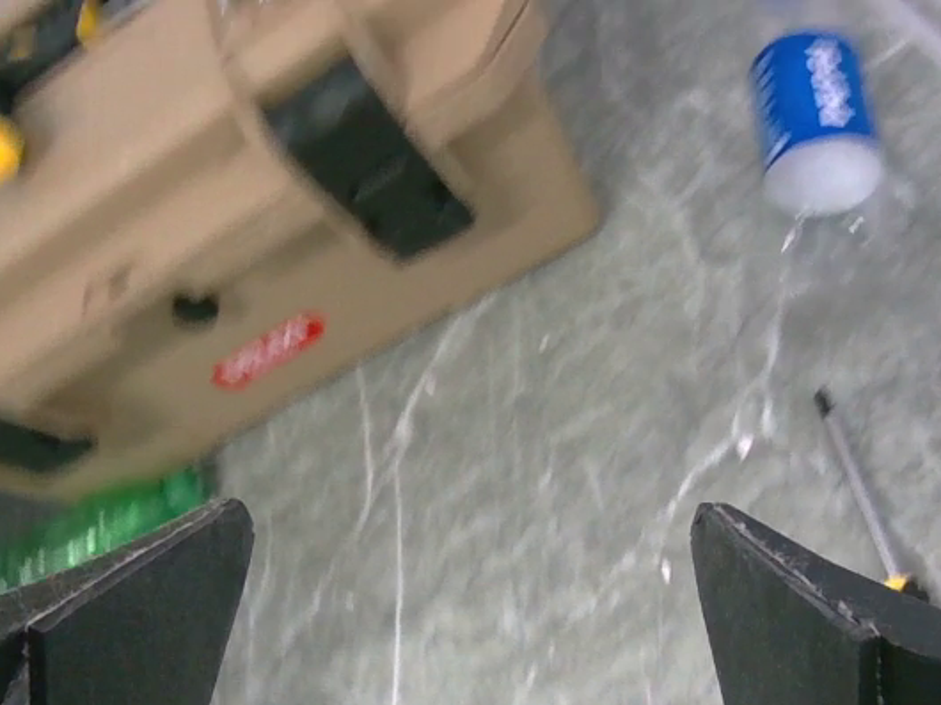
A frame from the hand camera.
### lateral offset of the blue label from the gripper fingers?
Right 160 mm.

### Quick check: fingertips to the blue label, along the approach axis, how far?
302 mm.

